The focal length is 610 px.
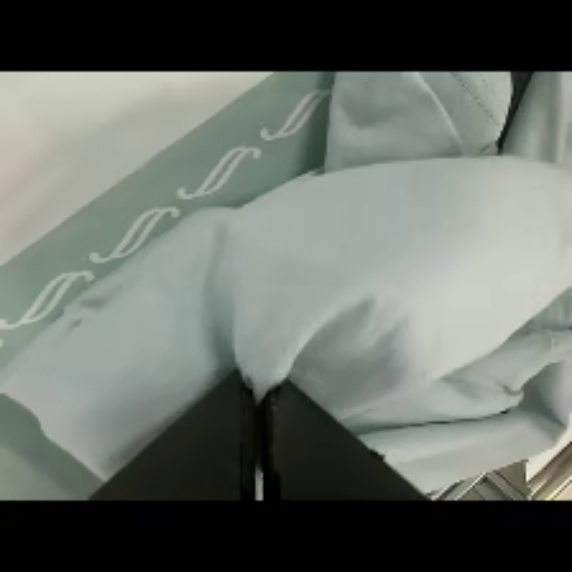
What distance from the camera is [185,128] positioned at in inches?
7.83

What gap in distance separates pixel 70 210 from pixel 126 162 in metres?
0.023

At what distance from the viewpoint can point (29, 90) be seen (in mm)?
167

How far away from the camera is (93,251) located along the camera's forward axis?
0.201 meters

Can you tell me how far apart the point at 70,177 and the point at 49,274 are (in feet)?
0.107

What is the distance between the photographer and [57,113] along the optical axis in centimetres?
17.4

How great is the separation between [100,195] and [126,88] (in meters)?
0.034

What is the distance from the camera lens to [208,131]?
0.667ft

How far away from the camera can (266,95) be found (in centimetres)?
20.8

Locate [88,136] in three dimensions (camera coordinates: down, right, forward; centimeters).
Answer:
(-4.8, -5.3, 18.3)

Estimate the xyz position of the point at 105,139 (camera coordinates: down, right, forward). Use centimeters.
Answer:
(-4.8, -4.9, 18.6)

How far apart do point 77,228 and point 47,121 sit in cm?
3.5

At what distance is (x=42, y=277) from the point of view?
7.70 inches

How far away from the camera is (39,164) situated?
0.179 meters

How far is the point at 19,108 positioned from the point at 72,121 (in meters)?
0.015

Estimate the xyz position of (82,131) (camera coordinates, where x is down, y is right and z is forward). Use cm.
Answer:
(-4.9, -5.4, 18.1)

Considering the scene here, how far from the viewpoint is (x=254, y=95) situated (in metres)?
0.206

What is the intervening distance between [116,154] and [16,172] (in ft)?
0.098
